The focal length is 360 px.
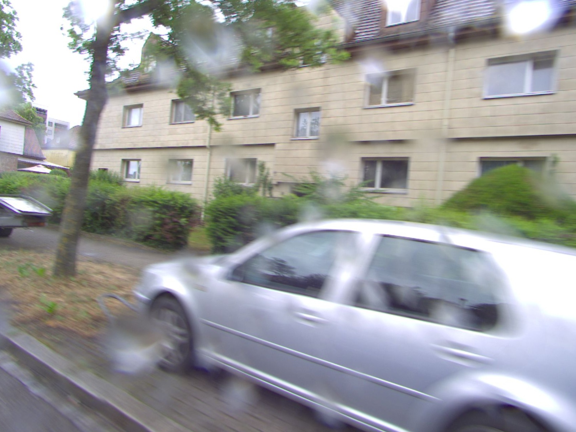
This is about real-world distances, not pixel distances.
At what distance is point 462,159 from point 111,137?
17.3m

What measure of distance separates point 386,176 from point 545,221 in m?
10.0

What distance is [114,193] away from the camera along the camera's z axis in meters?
10.6

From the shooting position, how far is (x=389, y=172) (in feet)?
51.8

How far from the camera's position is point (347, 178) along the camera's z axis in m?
11.7

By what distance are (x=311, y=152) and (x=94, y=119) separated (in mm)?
7982

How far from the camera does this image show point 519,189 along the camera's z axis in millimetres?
5994

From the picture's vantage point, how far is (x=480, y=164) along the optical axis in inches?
391

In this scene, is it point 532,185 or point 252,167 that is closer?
point 532,185

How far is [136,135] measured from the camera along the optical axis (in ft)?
59.9

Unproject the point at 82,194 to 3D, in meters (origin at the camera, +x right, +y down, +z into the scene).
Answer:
(-3.07, -0.30, 5.57)

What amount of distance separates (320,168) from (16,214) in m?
8.36

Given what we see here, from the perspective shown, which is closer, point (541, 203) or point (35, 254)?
point (541, 203)

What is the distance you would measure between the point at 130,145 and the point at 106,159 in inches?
93.6

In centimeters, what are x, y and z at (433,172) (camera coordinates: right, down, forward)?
(437, -126, 1042)

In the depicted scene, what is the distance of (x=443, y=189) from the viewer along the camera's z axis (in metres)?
10.2

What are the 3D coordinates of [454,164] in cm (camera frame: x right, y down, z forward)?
(486, -145, 1011)

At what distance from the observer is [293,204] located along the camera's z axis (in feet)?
22.8

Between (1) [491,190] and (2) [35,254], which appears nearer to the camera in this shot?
(1) [491,190]

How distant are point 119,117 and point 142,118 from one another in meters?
1.71

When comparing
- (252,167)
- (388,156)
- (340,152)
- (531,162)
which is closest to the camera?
(531,162)

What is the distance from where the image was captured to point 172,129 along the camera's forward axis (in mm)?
16816

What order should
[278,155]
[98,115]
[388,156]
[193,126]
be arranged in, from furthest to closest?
[193,126] → [278,155] → [388,156] → [98,115]
